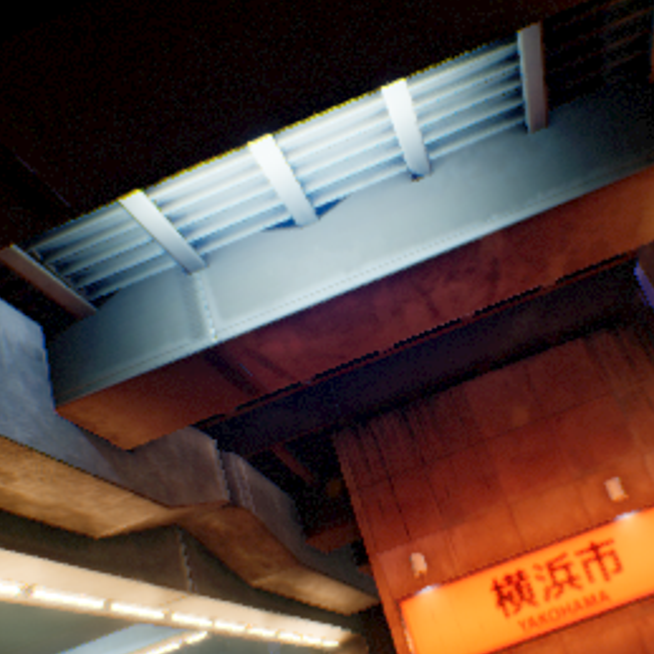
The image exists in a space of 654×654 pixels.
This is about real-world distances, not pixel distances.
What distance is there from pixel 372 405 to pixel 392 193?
317 inches

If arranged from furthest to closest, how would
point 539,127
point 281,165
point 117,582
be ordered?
point 117,582, point 539,127, point 281,165

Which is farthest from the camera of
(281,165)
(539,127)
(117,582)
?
(117,582)

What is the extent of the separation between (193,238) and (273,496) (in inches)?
398

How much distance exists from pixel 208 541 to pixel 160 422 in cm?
645

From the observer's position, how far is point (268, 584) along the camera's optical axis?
69.2ft

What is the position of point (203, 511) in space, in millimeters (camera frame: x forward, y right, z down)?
(17123, -2540, 3923)

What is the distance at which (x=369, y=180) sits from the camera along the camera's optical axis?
464 inches

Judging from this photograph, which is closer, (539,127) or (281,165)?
(281,165)

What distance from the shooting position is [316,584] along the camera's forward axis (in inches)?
897

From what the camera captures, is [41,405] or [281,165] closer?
[281,165]

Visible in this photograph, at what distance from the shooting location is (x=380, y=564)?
17118mm

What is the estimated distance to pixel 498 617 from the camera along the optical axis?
15757 millimetres

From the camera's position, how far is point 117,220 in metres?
11.3

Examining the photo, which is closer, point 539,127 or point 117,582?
point 539,127

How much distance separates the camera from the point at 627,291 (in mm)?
18048

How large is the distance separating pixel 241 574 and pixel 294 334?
33.6 feet

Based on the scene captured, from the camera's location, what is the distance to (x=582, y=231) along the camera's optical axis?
11545 millimetres

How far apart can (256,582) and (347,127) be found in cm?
1341

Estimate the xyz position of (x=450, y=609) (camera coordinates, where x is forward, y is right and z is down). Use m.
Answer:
(16.10, 2.58, 5.84)

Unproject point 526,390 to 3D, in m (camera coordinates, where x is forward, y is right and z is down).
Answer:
(17.73, 4.53, 1.44)

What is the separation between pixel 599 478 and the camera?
1646 centimetres

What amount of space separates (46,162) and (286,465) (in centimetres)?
1415
